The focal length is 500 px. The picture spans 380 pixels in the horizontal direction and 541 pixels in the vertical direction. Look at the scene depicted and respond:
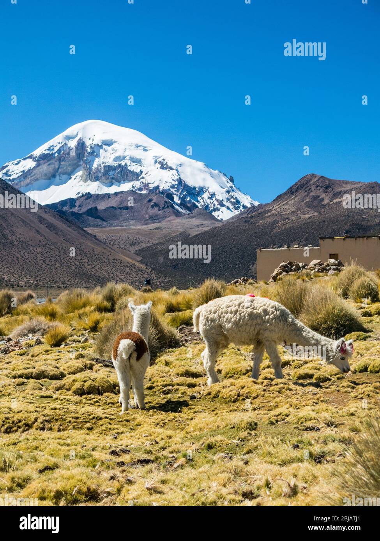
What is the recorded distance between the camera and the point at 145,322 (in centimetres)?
870

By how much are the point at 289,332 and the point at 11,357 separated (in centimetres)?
760

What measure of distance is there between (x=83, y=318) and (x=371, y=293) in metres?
9.89

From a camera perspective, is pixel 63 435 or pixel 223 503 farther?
pixel 63 435

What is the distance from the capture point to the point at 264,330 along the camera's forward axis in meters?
8.12

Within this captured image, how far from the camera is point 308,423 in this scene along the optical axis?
6.15 metres

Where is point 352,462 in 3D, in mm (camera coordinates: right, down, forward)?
(1300, 1545, 3979)

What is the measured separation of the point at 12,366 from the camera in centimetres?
1105

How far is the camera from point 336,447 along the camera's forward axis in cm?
511

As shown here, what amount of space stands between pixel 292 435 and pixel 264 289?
11.9m

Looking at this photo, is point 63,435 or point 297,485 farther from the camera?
point 63,435

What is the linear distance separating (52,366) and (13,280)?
6195 centimetres

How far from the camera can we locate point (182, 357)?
1159cm

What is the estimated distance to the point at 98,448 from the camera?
6.05 meters

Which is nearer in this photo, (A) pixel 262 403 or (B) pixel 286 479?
(B) pixel 286 479

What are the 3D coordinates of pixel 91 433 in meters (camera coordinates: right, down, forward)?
(-1.35, 2.23, 6.78)

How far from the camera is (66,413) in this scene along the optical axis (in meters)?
7.57

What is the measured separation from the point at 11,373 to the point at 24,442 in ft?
14.4

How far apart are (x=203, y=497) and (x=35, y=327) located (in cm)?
1313

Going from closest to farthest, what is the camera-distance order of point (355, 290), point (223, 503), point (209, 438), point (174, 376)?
point (223, 503) < point (209, 438) < point (174, 376) < point (355, 290)

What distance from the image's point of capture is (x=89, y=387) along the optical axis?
349 inches

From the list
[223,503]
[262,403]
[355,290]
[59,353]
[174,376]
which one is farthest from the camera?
[355,290]
